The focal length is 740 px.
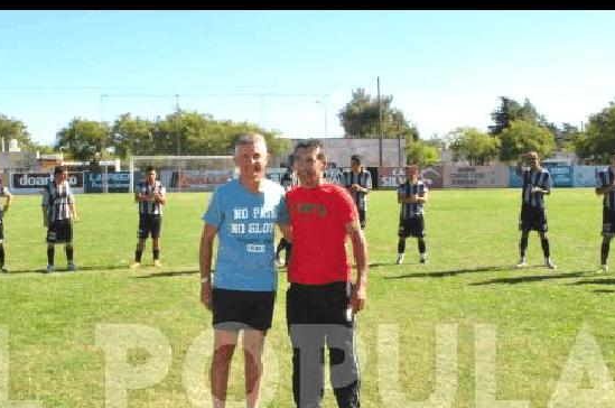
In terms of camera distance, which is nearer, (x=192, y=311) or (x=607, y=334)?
(x=607, y=334)

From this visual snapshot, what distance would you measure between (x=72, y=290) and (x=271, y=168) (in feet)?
179

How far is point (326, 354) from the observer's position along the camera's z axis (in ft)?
19.1

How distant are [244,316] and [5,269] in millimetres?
11104

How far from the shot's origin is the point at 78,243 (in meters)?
20.1

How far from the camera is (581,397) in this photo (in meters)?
6.11

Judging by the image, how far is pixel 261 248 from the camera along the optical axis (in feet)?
17.3

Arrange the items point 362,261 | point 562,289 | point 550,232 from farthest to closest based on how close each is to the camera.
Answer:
point 550,232, point 562,289, point 362,261

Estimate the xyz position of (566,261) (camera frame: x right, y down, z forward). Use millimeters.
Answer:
(5266, 1173, 15051)

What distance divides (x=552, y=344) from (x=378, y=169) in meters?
54.5

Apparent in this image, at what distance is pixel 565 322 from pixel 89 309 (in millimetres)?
6368

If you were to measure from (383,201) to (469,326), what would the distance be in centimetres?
3418

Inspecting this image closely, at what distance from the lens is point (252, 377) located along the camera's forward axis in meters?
5.47

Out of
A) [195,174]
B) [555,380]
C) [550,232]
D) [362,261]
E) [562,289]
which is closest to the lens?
[362,261]

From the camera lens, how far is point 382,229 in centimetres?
2379

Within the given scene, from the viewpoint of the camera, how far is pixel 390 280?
1297cm

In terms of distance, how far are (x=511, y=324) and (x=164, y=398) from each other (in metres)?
4.62

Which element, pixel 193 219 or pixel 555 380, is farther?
pixel 193 219

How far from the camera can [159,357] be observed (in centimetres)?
772

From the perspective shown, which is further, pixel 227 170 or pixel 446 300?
pixel 227 170

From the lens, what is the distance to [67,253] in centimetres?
1483

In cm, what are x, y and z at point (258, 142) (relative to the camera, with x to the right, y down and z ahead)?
(-35, -43, 530)

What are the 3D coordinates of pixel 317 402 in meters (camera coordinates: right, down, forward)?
(0.08, 1.48, 5.50)
